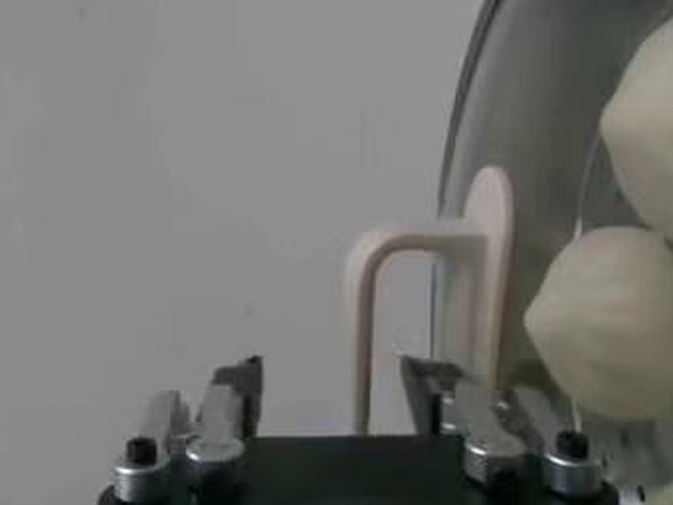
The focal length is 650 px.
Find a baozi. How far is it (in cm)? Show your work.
Position in the image: (610, 307)
Edge pixels: (609, 228), (609, 416)
Apparent size = 416 − 228 = 188 px
True size ≈ 7.3 cm
Depth = focal length × true size ÷ apparent size = 650 × 7.3 ÷ 188 = 25.2 cm
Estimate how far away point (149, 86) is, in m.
0.490
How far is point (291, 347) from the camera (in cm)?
50.9
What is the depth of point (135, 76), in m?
0.489
